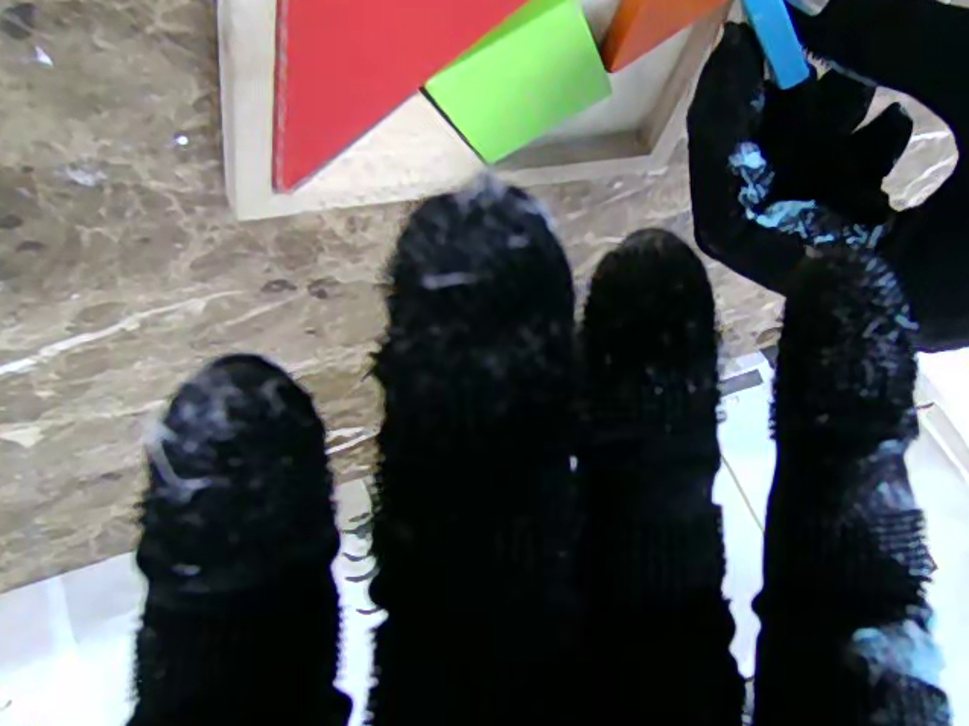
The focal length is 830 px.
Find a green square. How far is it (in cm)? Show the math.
Position in the image: (527, 78)
Edges: (449, 118), (591, 35)
Size in the image = √((591 − 449)² + (118 − 35)²) = 164 px
True size ≈ 4.9 cm
Distance = focal length × true size ÷ size in the image = 830 × 4.9 ÷ 164 = 24.8 cm
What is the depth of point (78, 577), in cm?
44.0
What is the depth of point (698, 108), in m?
0.220
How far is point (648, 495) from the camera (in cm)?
10.1
